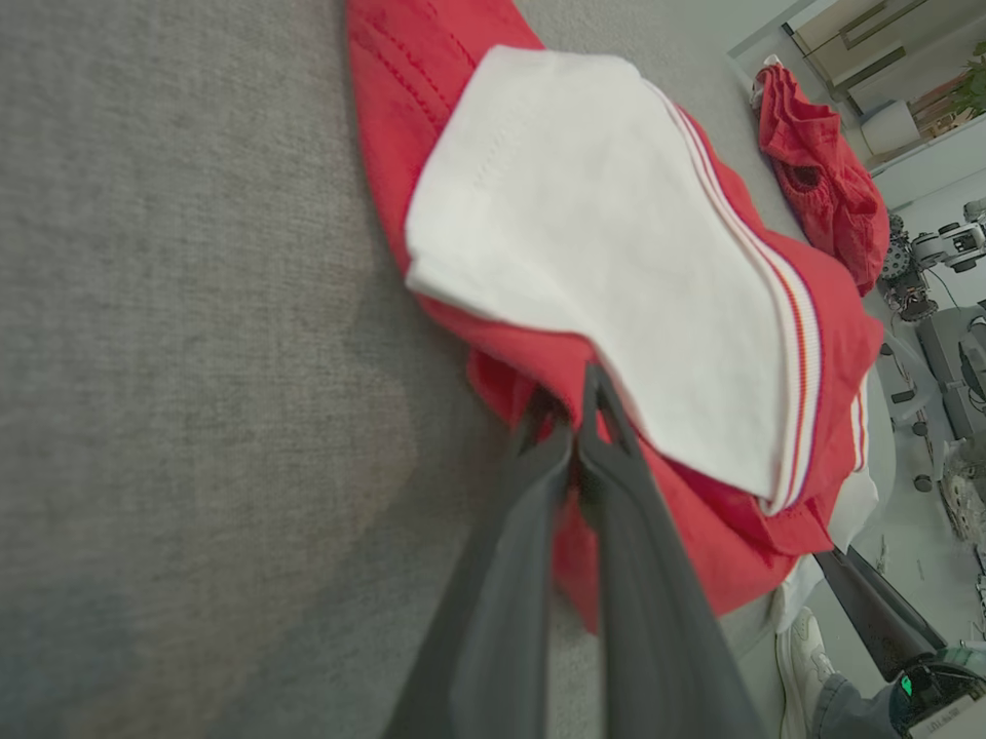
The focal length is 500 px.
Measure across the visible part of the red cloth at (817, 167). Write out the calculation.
Real size ≈ 18.6 cm
Opposite edges: (766, 69), (876, 278)
Apparent size = sqrt((876 - 766)^2 + (278 - 69)^2) = 236 px
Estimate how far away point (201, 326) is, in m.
0.083
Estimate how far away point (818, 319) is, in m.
0.143
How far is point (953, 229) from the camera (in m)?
2.374
